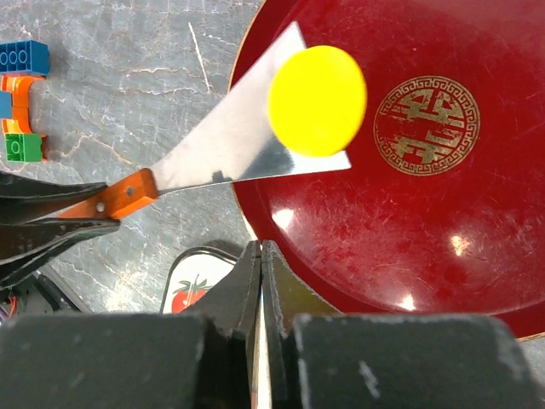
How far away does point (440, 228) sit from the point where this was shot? It's 265 mm away.
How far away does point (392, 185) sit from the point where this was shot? It's 276 mm away.
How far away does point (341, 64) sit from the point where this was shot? It's 176 mm away.
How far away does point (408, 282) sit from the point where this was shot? It's 277 mm away.
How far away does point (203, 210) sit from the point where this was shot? It's 349 mm away.
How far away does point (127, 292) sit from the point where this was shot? It's 399 mm away.
